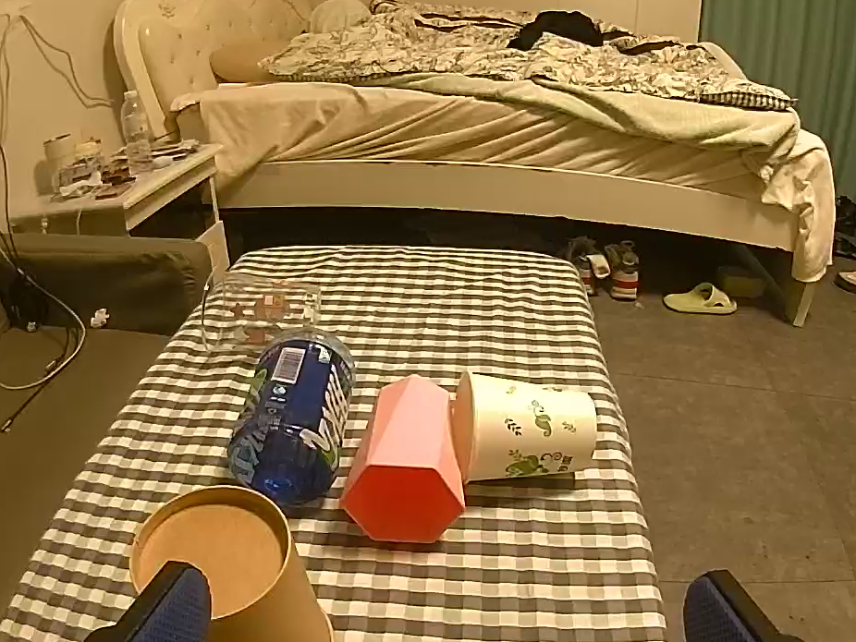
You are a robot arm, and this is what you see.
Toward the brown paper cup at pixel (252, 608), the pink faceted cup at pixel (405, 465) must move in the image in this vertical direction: down.
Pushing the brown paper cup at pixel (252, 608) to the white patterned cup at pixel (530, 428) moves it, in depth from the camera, farther
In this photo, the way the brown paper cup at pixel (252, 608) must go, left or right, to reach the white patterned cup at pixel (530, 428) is right.
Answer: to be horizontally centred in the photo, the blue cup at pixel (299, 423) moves right.
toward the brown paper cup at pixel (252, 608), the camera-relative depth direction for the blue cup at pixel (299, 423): closer
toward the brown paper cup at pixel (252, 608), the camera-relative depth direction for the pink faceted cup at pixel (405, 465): closer
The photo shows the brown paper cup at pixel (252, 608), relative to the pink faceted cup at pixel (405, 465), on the left.
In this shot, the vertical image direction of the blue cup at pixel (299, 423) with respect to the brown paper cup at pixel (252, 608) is up.
